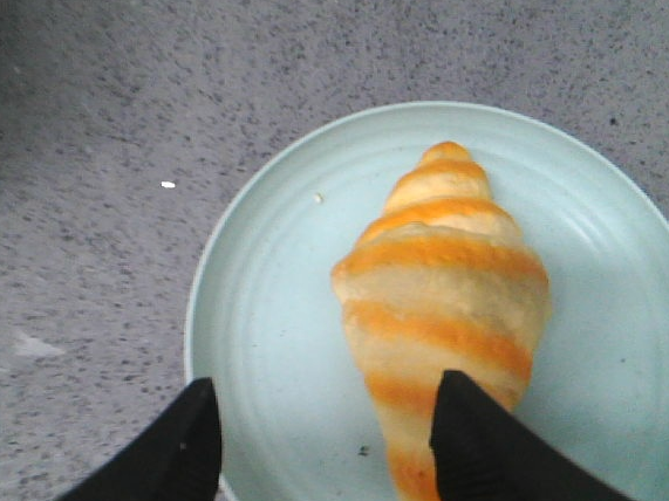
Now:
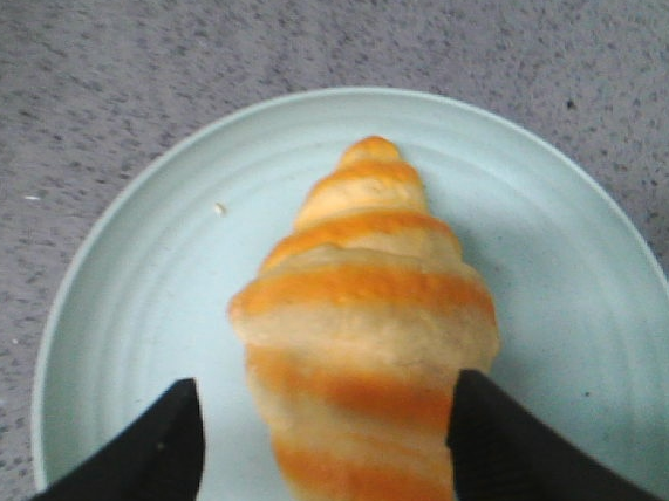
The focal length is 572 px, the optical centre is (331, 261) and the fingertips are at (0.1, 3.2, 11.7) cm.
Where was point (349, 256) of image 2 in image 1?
[435, 230]
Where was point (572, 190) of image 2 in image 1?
[615, 190]
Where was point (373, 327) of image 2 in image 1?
[455, 284]
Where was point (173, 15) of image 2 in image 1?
[279, 41]
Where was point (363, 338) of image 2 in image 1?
[447, 293]
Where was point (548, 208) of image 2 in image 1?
[594, 206]
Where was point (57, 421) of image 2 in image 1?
[199, 355]
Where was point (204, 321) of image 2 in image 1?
[306, 286]
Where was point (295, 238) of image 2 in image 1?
[388, 218]
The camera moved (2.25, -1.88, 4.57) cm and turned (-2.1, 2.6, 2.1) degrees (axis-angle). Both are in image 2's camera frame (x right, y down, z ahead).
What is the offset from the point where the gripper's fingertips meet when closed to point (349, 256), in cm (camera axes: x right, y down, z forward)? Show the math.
In image 1: (435, 230)
Lens distortion: small
Corrected for the turn = (435, 230) rotated by (2.1, -2.6, -2.1) degrees = (407, 206)
Disparity in x = 407 - 349 = 58 px
Pixels from centre = 407 - 331 = 76 px
Depth = (focal length × move right - pixels from centre × move ahead) / disparity = (572 × 2.25 - 76 × 4.57) / 58 = (1287 - 347.32) / 58 = 939.68 / 58 = 16.2 cm
Right of the camera = (x - centre x) × depth / focal length = (349 - 331) × 16.2 / 572 = 0.5 cm
Down from the camera = (y - centre y) × depth / focal length = (256 - 261) × 16.2 / 572 = -0.1 cm
From the fingertips = (right, down, depth) - fingertips = (0.5, -0.1, 16.2) - (0.1, 3.2, 11.7) = (0.4, -3.3, 4.5) cm
Between the fingers? no
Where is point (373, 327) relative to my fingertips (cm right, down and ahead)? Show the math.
In image 1: (455, 284)
Lens distortion: small
Corrected for the turn = (455, 284) rotated by (2.1, -2.6, -2.1) degrees = (428, 259)
Disparity in y = 259 - 327 = -68 px
Pixels from centre = 259 - 261 = -2 px
Depth = (focal length × move down - pixels from centre × move ahead) / disparity = (572 × (-1.88) - (-2) × 4.57) / (-68) = (-1075.36 - (-9.14)) / (-68) = -1066.22 / (-68) = 15.7 cm
Right of the camera = (x - centre x) × depth / focal length = (373 - 331) × 15.7 / 572 = 1.2 cm
Down from the camera = (y - centre y) × depth / focal length = (327 - 261) × 15.7 / 572 = 1.8 cm
From the fingertips = (right, down, depth) - fingertips = (1.2, 1.8, 15.7) - (0.1, 3.2, 11.7) = (1.1, -1.4, 4.0) cm
Between the fingers? no
